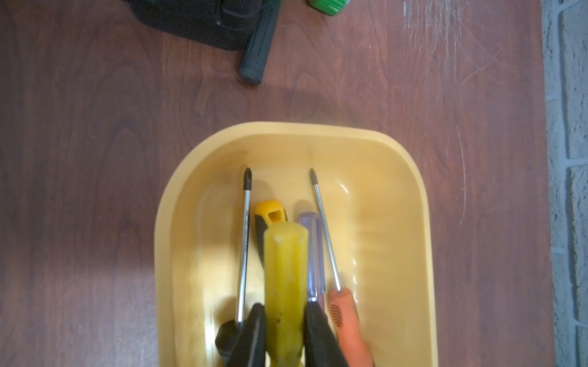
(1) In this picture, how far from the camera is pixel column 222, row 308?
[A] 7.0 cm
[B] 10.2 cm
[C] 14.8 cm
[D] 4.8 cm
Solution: [C] 14.8 cm
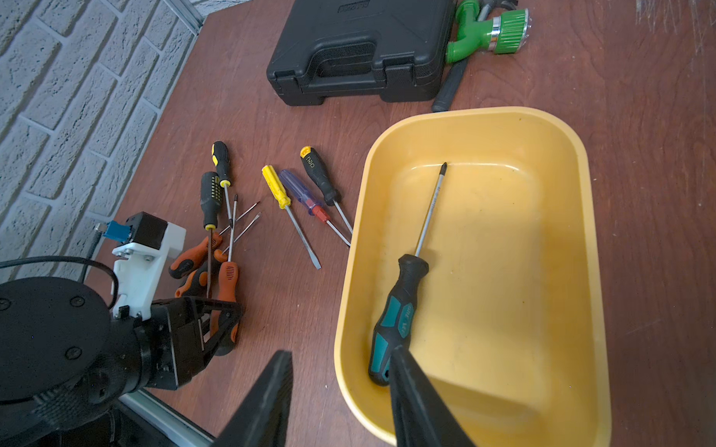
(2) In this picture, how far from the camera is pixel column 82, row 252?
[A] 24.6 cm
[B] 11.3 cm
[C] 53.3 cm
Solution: [C] 53.3 cm
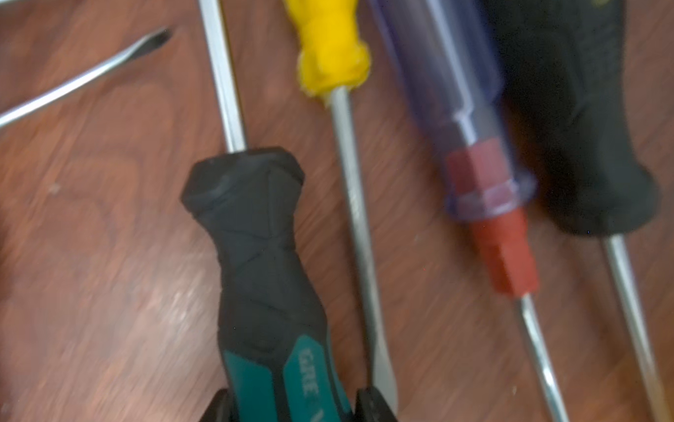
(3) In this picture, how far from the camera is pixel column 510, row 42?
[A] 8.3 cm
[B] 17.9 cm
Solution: [A] 8.3 cm
